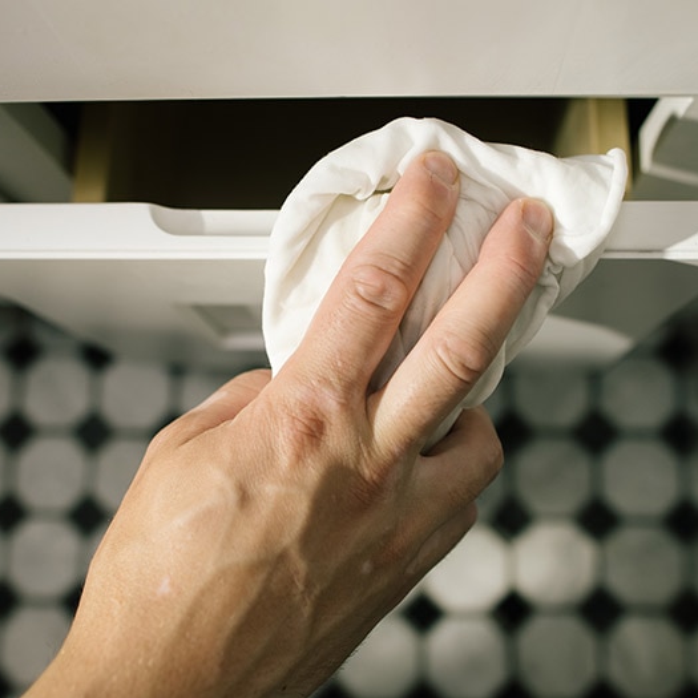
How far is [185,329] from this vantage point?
2.01 feet

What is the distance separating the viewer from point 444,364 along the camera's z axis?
1.05ft

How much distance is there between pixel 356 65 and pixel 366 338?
118 millimetres

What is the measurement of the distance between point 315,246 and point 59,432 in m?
0.60

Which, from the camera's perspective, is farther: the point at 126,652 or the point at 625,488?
the point at 625,488

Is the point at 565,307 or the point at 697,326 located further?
the point at 697,326

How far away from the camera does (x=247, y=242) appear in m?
0.38

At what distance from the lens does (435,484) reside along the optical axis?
14.8 inches

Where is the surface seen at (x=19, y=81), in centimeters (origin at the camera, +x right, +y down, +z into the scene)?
(-15, -12, 36)

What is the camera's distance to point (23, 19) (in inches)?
12.2

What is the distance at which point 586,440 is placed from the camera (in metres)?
0.83

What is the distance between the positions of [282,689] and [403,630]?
47 centimetres

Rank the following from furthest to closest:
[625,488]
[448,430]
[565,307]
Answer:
[625,488] → [565,307] → [448,430]

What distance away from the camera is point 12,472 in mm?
853

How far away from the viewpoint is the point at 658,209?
0.36 meters

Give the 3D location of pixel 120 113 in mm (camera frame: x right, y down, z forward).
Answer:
(-151, -156, 510)

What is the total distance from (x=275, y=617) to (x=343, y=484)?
65 millimetres

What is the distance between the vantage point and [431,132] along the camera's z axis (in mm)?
334

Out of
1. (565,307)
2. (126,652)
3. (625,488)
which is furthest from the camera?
(625,488)

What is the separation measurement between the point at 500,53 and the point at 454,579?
2.01ft

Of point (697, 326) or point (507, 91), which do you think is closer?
point (507, 91)

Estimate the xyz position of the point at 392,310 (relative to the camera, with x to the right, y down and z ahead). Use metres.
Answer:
(0.02, -0.02, 0.32)

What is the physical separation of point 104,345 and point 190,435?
1.26 feet
